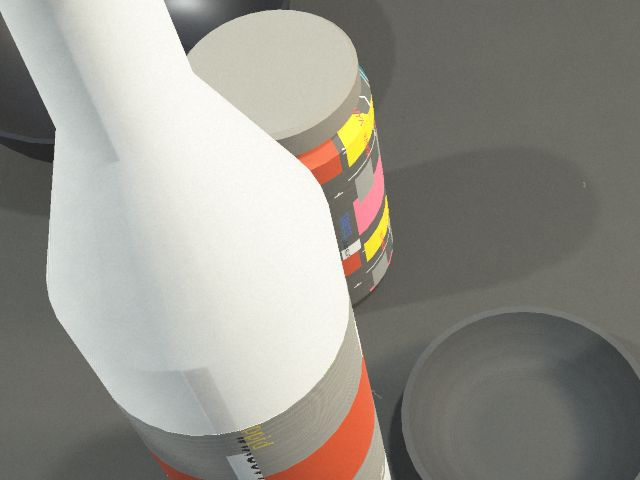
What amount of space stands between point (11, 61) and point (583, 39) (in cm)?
32.4

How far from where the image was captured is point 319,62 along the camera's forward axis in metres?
0.371

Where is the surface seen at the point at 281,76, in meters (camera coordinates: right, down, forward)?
(-0.015, -0.063, 0.370)

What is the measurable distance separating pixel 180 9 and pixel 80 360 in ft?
0.768

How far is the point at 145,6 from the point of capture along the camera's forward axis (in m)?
0.182

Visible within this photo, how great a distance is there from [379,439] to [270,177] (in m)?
0.150

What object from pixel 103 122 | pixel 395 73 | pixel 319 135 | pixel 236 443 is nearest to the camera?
pixel 103 122

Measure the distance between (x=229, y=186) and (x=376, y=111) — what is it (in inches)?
12.55

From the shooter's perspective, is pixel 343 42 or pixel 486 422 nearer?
pixel 343 42

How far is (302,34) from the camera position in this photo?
38.2cm

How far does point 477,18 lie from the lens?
555 millimetres

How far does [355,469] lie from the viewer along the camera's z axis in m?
0.318

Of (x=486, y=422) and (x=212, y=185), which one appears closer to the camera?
(x=212, y=185)

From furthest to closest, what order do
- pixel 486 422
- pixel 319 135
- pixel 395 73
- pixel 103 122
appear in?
pixel 395 73 > pixel 486 422 > pixel 319 135 > pixel 103 122

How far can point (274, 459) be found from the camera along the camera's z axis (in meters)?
0.277

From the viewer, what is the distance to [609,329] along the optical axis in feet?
1.399

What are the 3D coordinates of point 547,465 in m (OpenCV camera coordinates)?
(0.092, 0.091, 0.390)

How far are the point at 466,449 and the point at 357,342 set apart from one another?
5.13 inches

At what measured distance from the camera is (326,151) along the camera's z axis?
0.368 meters

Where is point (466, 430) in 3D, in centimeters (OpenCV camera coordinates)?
(6.1, 8.0, 40.4)

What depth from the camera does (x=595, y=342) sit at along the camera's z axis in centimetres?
40.0

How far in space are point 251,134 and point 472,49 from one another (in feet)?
1.117
